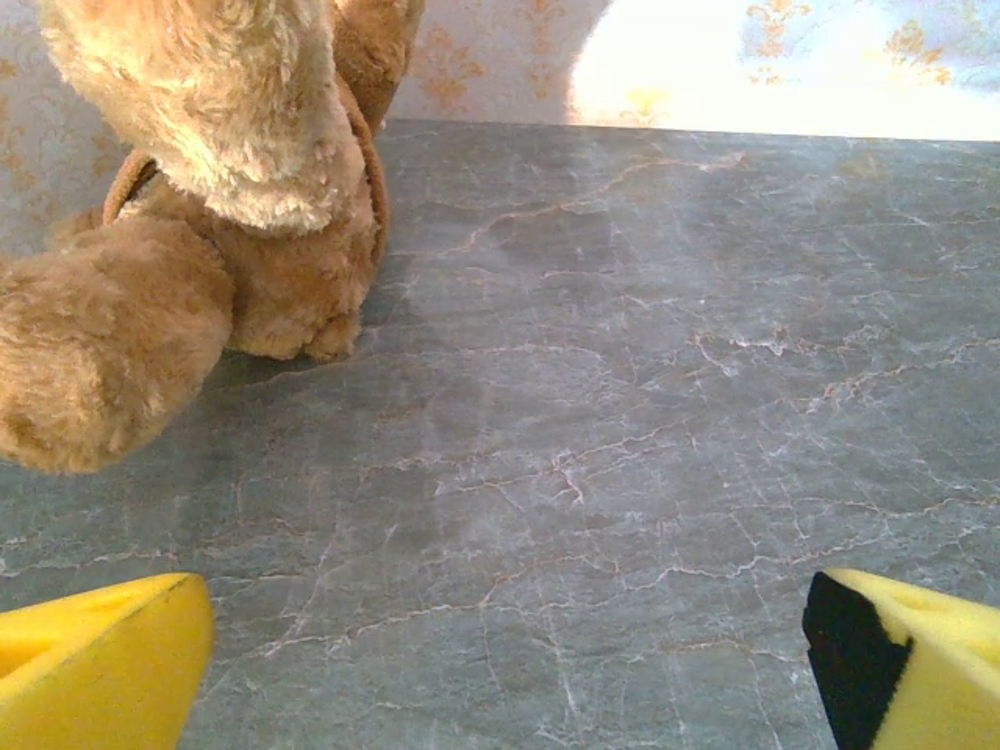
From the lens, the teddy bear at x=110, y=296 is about 0.166 meters away.
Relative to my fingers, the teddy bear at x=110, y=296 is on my left.
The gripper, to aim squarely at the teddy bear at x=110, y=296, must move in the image up.
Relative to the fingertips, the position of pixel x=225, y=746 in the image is lower.
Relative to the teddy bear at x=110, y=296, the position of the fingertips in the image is lower.
